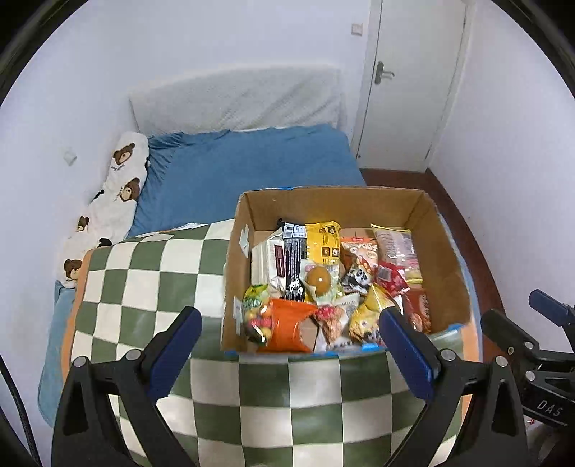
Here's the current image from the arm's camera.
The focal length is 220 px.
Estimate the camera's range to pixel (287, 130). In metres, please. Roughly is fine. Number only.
1.35
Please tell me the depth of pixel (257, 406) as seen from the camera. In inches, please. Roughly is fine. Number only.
10
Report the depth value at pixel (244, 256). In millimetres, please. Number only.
353
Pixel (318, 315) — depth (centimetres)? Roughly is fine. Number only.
31
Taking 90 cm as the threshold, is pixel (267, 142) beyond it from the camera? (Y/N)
Y
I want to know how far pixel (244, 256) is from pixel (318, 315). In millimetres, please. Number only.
149
